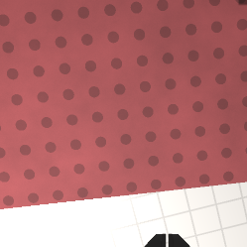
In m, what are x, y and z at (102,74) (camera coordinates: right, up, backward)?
(-0.017, 0.045, -0.283)

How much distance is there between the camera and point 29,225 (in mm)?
311

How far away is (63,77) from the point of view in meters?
0.287

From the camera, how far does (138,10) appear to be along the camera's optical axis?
271mm

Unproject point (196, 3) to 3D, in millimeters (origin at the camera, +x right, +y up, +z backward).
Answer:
(65, 108, -264)

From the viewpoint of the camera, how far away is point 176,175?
288 mm

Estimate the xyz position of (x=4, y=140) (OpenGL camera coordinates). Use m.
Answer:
(-0.107, -0.015, -0.302)

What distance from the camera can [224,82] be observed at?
271 millimetres

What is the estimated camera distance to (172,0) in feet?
0.874

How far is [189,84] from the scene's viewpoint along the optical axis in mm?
275

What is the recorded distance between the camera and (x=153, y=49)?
0.274m

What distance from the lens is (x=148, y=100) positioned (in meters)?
0.281
